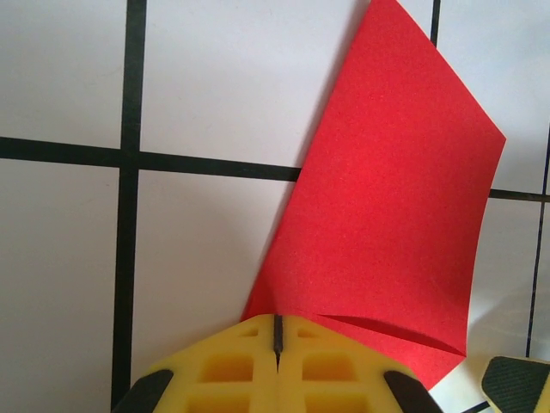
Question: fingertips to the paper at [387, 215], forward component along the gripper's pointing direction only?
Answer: 3.4 centimeters.

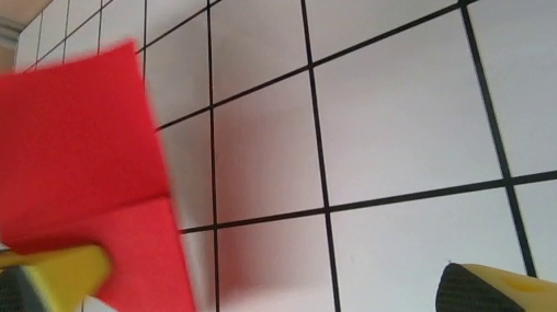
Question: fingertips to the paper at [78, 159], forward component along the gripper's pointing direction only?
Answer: 13.6 centimeters.

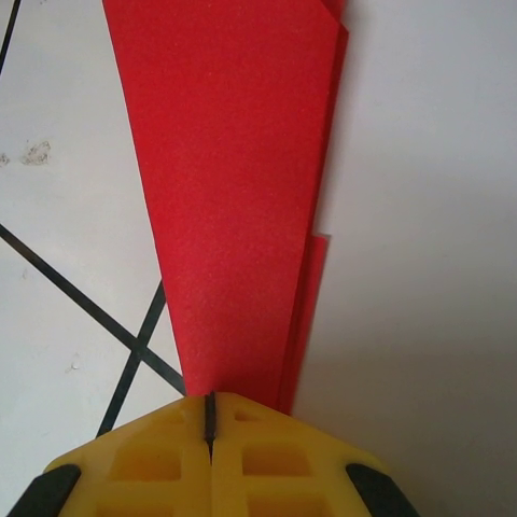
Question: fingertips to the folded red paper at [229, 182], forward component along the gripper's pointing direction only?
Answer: 2.4 centimeters.

